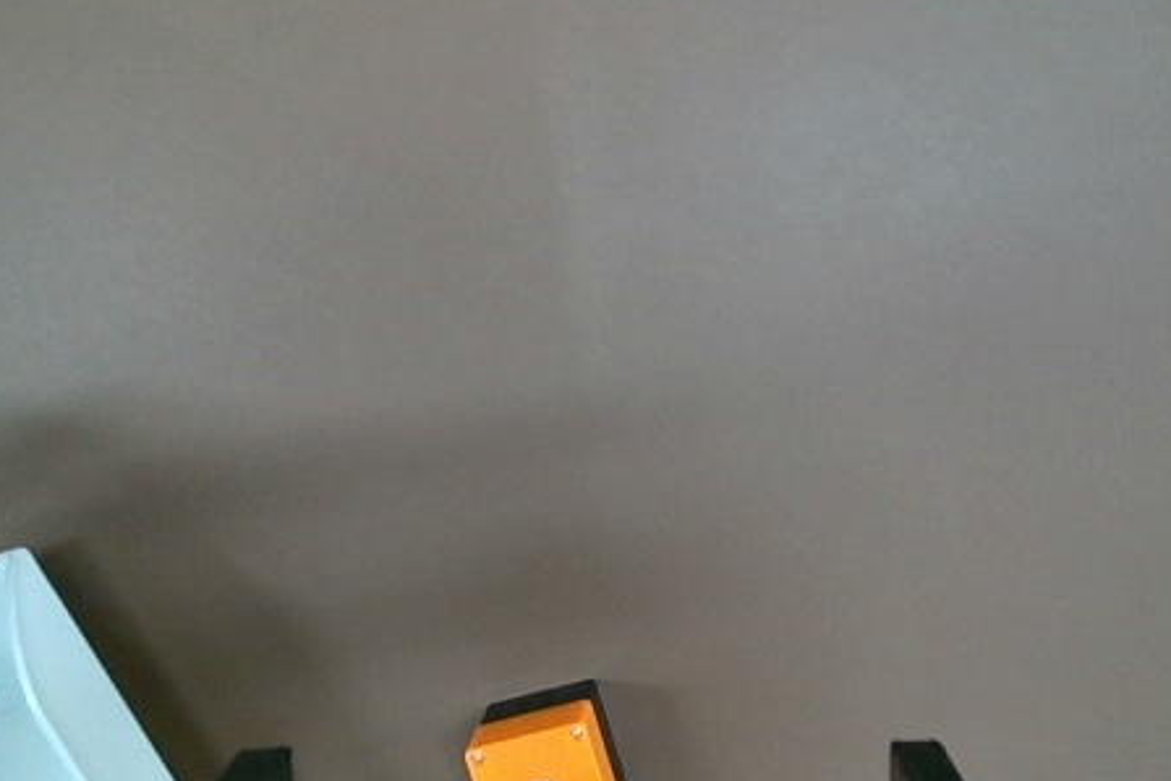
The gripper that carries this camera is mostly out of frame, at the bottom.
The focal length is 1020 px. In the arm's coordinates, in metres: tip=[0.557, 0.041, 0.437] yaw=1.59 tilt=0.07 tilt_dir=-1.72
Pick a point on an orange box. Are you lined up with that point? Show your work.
Orange box: pixel (544, 771)
Spot straight below the gripper: (687, 413)
Error right in the image ≈ -0.082 m
Error up in the image ≈ -0.199 m
Image right, in the arm's axes = (cos(yaw), sin(yaw)) = (cos(1.59), sin(1.59)) = (-0.019, 1.000)
Image up, in the arm's axes = (-sin(yaw), cos(yaw)) = (-1.000, -0.019)
Move = error right * image right + error up * image up = -0.082 * (-0.019, 1.000) + (-0.199) * (-1.000, -0.019) = (0.201, -0.078) m
Target = tip + move = (0.557, 0.041) + (0.201, -0.078) = (0.758, -0.037) m
Length of the move = sqrt(0.201^2 + (-0.078)^2) = 0.216 m
Lined up (within 0.02 m)? 0.216 >= 0.02, so no
